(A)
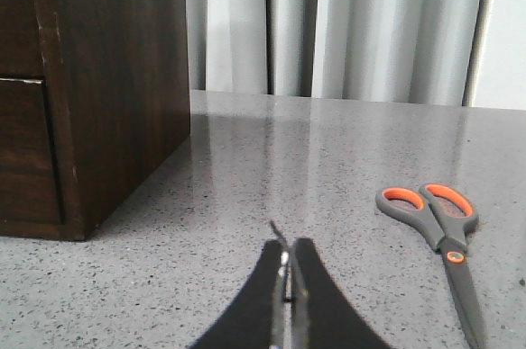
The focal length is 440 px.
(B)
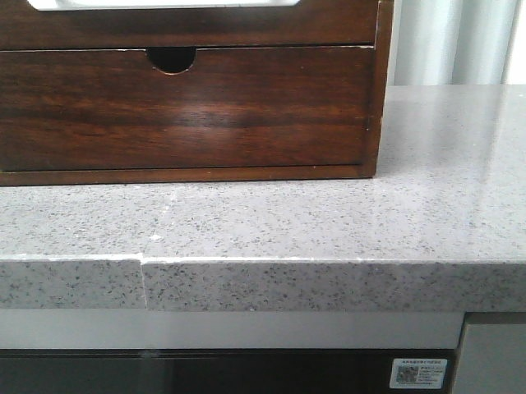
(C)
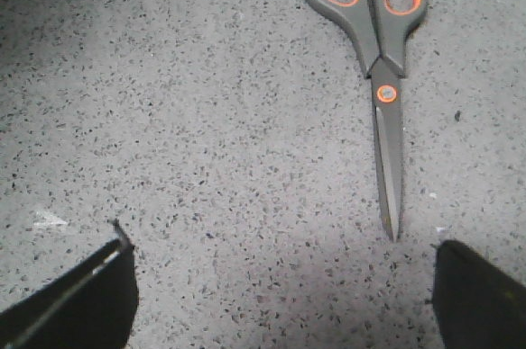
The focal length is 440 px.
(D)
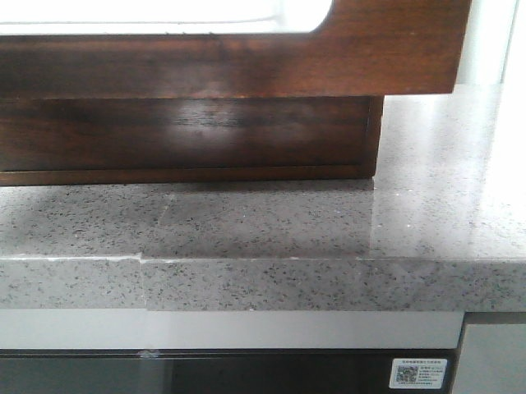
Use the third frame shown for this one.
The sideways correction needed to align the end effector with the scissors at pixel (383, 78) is 5.4 centimeters to the right.
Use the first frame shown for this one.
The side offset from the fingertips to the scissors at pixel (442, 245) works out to 10.9 centimeters to the right.
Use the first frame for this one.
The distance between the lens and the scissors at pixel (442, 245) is 31.5 centimeters.
